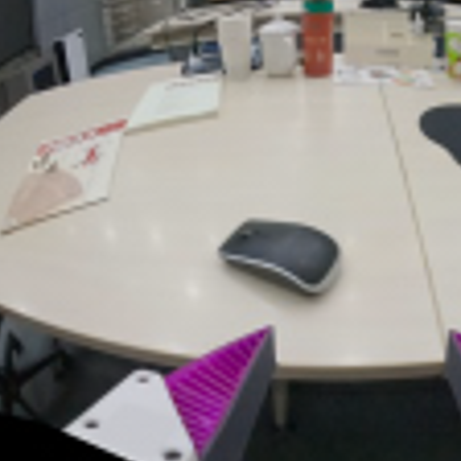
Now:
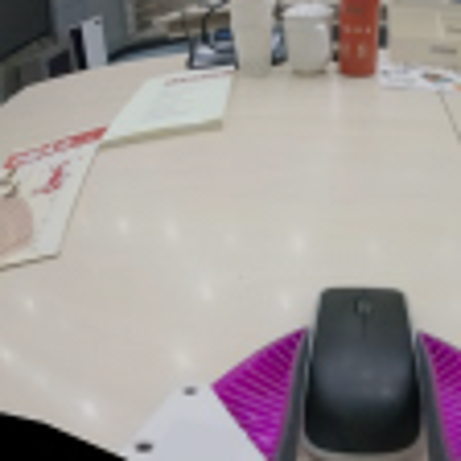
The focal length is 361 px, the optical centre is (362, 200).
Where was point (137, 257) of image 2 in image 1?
[169, 192]
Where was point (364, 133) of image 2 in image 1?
[319, 115]
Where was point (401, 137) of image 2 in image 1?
[345, 117]
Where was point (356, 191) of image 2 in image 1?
[311, 149]
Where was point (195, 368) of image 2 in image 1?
[212, 241]
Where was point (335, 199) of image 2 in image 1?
[297, 154]
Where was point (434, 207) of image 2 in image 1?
[362, 156]
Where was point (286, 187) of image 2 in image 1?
[265, 149]
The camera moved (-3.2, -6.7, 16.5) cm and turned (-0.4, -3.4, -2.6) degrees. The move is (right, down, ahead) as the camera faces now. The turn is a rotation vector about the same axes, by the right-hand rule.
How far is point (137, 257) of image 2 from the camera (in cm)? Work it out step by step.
Match in image 1: (169, 192)
Lens distortion: too large to triangulate
Depth by eye: about 24.4 cm
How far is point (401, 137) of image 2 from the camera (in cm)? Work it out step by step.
Match in image 1: (345, 117)
Lens distortion: small
With the camera's turn undone = (345, 117) rotated by (0.4, 3.4, 2.6) degrees = (370, 114)
Disparity in x = 370 - 401 = -31 px
Pixels from centre = 370 - 362 = 8 px
Depth = (focal length * move right - pixels from centre * move ahead) / disparity = (361 * (-3.2) - 8 * 16.5) / (-31) = (-1155.2 - 132) / (-31) = -1287.2 / (-31) = 41.5 cm
